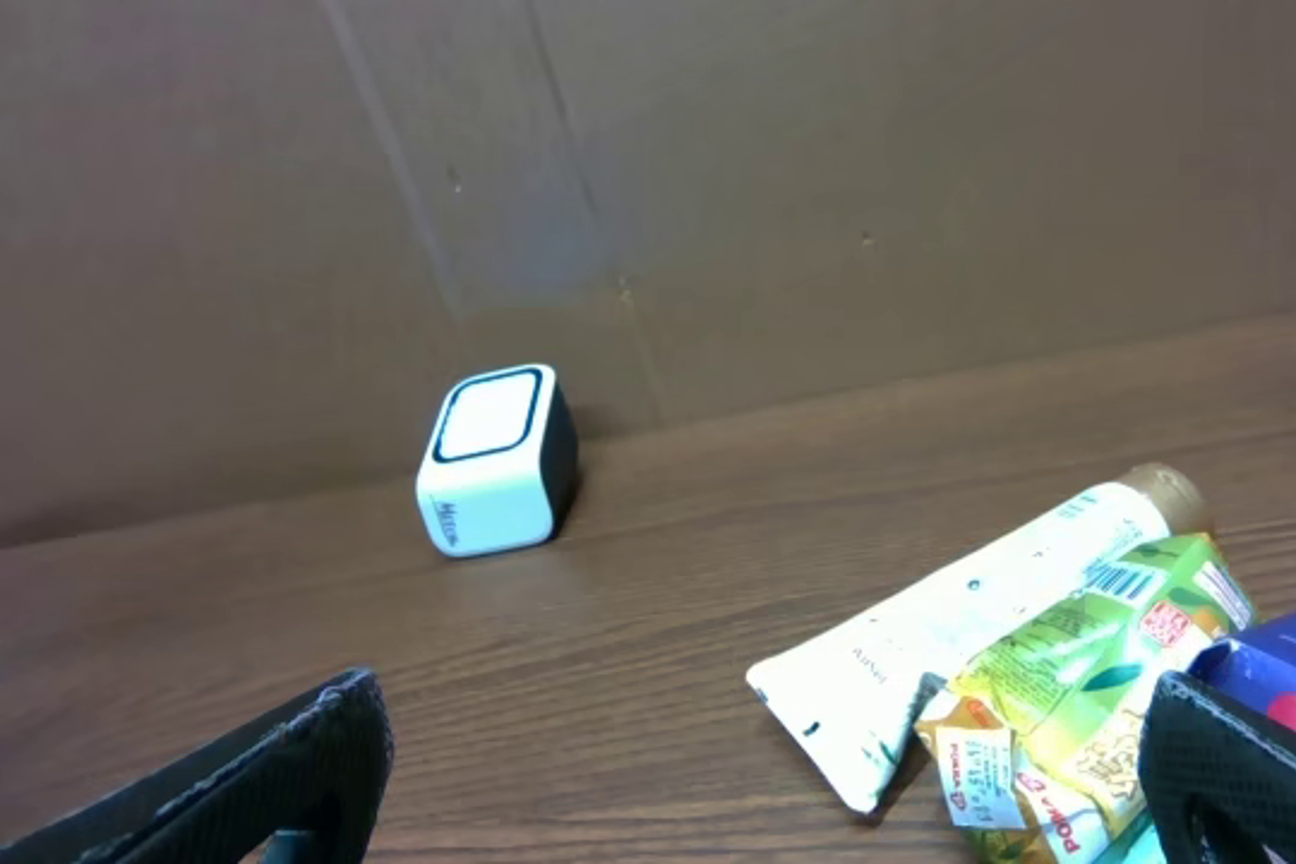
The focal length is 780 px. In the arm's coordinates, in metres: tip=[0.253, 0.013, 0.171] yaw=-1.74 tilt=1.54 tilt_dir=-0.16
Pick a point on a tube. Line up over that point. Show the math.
Tube: at (846, 687)
Spot straight below the gripper: below the image
Offset right in the image: about -0.003 m
Offset up in the image: about 0.155 m
Image right, in the arm's axes = (cos(yaw), sin(yaw)) = (cos(-1.74), sin(-1.74)) = (-0.168, -0.986)
Image up, in the arm's axes = (-sin(yaw), cos(yaw)) = (0.986, -0.168)
Move = offset right * image right + offset up * image up = -0.003 * (-0.168, -0.986) + 0.155 * (0.986, -0.168) = (0.153, -0.023) m
Target = tip + move = (0.253, 0.013) + (0.153, -0.023) = (0.406, -0.010) m
Length of the move = sqrt(0.153^2 + (-0.023)^2) = 0.155 m
Lined up to begin with (within 0.02 m)? 0.155 >= 0.02, so no
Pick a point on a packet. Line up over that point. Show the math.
Packet: at (1033, 721)
Spot straight below the gripper: below the image
Offset right in the image: about 0.059 m
Offset up in the image: about 0.120 m
Image right, in the arm's axes = (cos(yaw), sin(yaw)) = (cos(-1.74), sin(-1.74)) = (-0.168, -0.986)
Image up, in the arm's axes = (-sin(yaw), cos(yaw)) = (0.986, -0.168)
Move = offset right * image right + offset up * image up = 0.059 * (-0.168, -0.986) + 0.120 * (0.986, -0.168) = (0.108, -0.078) m
Target = tip + move = (0.253, 0.013) + (0.108, -0.078) = (0.361, -0.065) m
Length of the move = sqrt(0.108^2 + (-0.078)^2) = 0.133 m
Lined up to begin with (within 0.02 m)? 0.133 >= 0.02, so no
